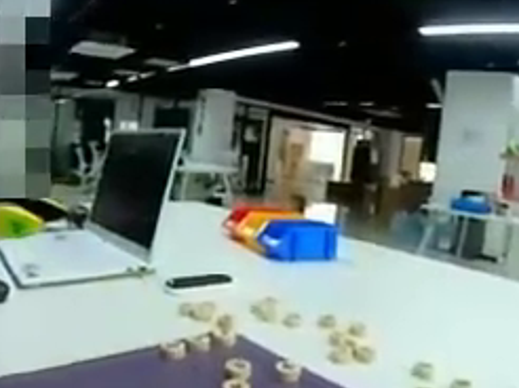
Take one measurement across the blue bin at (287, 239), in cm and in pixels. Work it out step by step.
Real span ≈ 18.1 cm
Edges: (258, 240), (336, 240)
Apparent span = 336 − 258 = 78 px
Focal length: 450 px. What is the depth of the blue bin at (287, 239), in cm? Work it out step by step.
Depth = focal length × real span ÷ apparent span = 450 × 18.1 ÷ 78 = 104.4 cm
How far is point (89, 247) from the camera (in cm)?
83.6
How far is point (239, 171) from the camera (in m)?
5.38
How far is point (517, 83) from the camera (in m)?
3.91
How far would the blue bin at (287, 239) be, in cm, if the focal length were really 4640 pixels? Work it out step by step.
Depth = focal length × real span ÷ apparent span = 4640 × 18.1 ÷ 78 = 1076.7 cm
